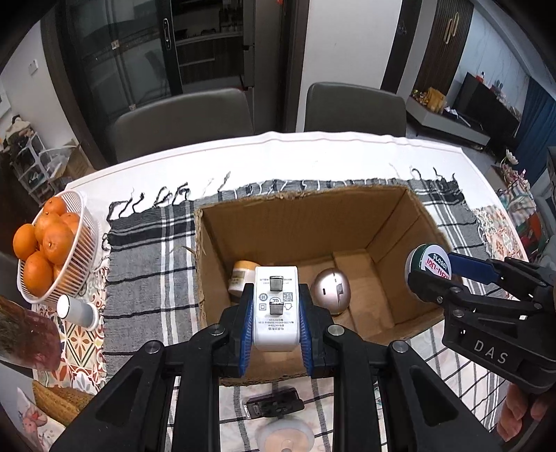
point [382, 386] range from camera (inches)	2.4
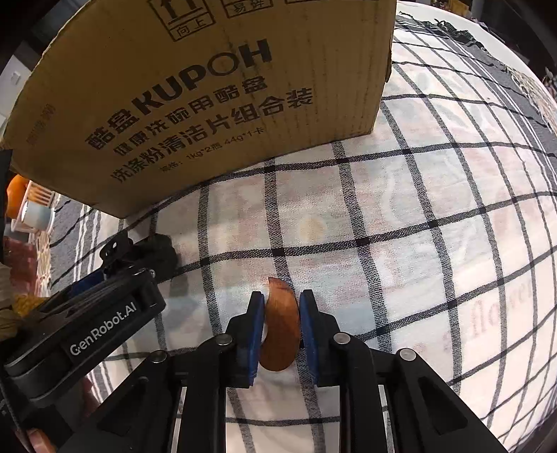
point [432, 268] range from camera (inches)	4.4
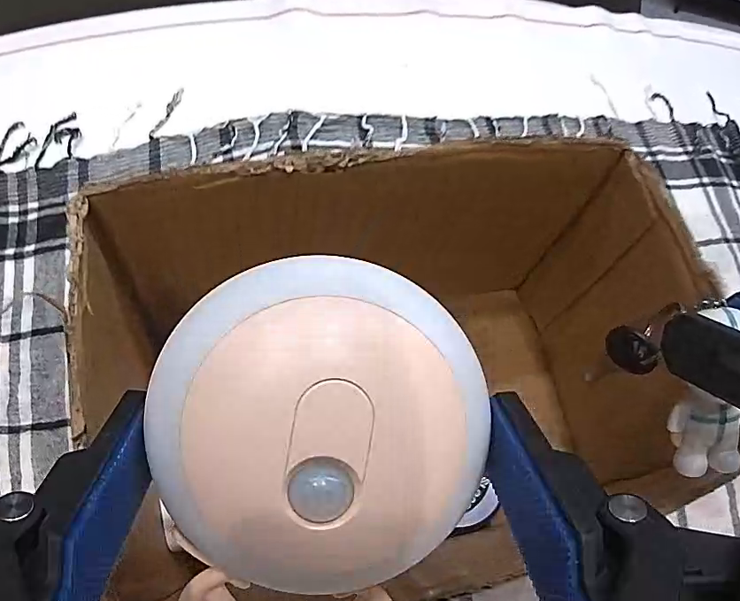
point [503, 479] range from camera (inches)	4.1
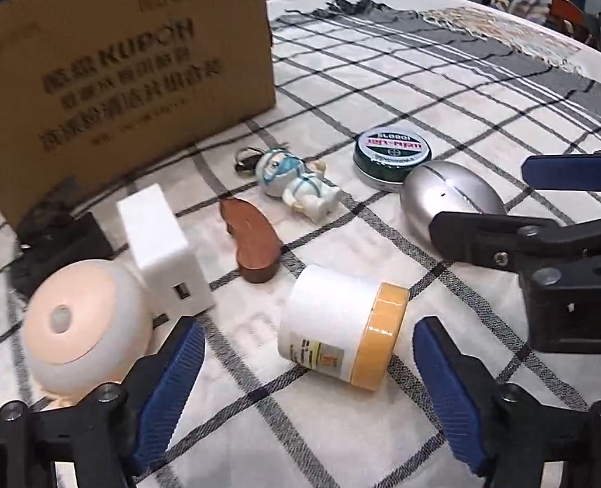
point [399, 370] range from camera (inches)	5.5
